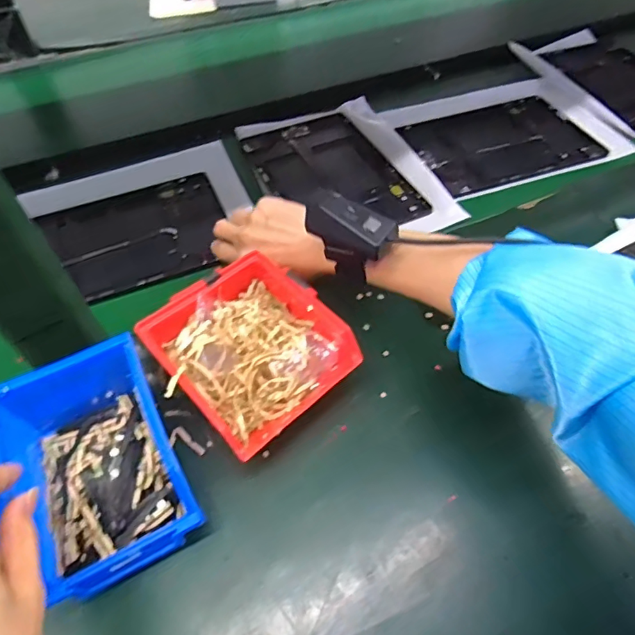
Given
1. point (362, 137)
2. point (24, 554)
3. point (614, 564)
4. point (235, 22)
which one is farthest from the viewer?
point (235, 22)

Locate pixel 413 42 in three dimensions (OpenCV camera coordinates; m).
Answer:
(0.249, -0.714, 1.217)

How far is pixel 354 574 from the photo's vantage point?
330 mm

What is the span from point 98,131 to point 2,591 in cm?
93.5

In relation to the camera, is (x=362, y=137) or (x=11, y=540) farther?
(x=362, y=137)

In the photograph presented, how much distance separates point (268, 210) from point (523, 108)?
45.2cm

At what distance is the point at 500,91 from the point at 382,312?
1.578 feet

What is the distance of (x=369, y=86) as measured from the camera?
734 mm

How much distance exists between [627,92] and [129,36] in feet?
2.744

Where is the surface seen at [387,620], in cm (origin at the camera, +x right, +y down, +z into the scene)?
(4.6, 19.6, 31.4)

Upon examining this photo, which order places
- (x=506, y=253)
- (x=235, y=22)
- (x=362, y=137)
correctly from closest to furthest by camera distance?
(x=506, y=253) → (x=362, y=137) → (x=235, y=22)

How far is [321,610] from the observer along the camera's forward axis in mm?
318

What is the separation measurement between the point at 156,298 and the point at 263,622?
0.304m

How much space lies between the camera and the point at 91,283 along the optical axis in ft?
1.594

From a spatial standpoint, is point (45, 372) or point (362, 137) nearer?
point (45, 372)

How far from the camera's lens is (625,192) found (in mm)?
565

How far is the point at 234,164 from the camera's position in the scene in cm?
60.4

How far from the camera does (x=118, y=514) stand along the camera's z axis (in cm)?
33.7

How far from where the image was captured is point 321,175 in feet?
1.941

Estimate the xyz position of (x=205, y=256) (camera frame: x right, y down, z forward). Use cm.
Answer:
(-11.9, -6.5, 51.1)

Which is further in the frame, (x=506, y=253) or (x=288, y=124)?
(x=288, y=124)

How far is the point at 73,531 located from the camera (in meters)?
0.328

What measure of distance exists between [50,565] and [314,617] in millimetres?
171
